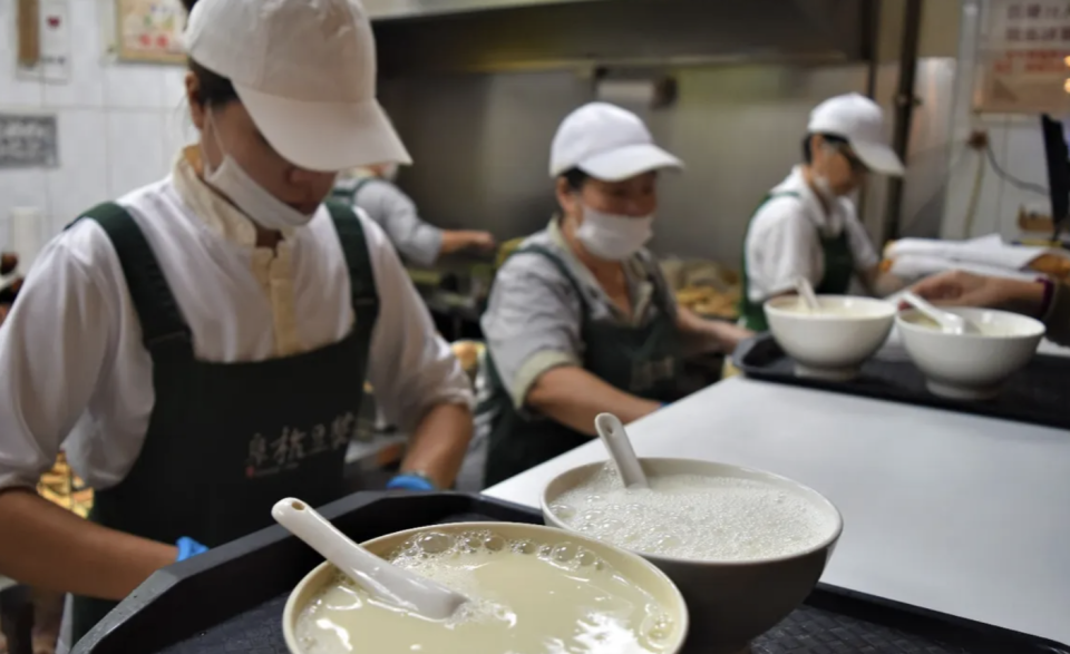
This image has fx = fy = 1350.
Quick one: depth of the white baseball cap at (606, 145)? Answer in a sentence. Answer: The range from the camera to the white baseball cap at (606, 145) is 2.18 m.
Tell me the distance between the camera and the white surgical mask at (250, 192). Answer in a sentence. Answer: The white surgical mask at (250, 192) appears at a camera distance of 1.59 m.
whether the surface at (629, 471) is farther from the viewer than the surface at (222, 188) Answer: nope
What depth would a depth sensor at the camera report for the white ceramic bowl at (970, 351)? Answer in a sentence. Answer: The white ceramic bowl at (970, 351) is at a depth of 1.56 m.
How far from the camera would you say the surface at (340, 402) is? Answer in a sentence. Answer: The z-distance from the camera to the surface at (340, 402) is 1.71 m.
